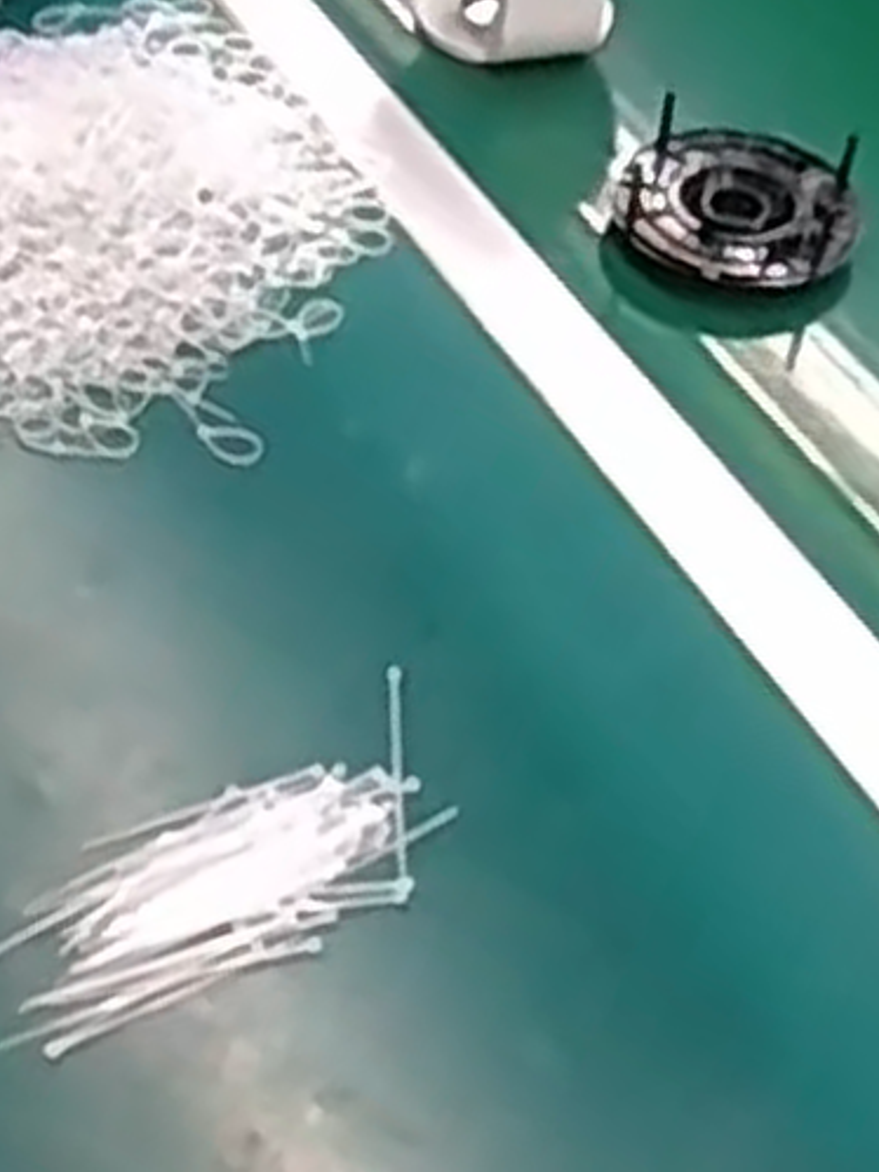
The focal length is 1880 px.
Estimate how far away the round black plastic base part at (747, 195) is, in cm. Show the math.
Edge pixels: (615, 179), (858, 235)
Actual size ≈ 10.3 cm
Apparent size = √((858 − 615)² + (235 − 179)²) = 249 px
Depth = focal length × actual size / apparent size = 1880 × 10.3 / 249 = 77.8 cm
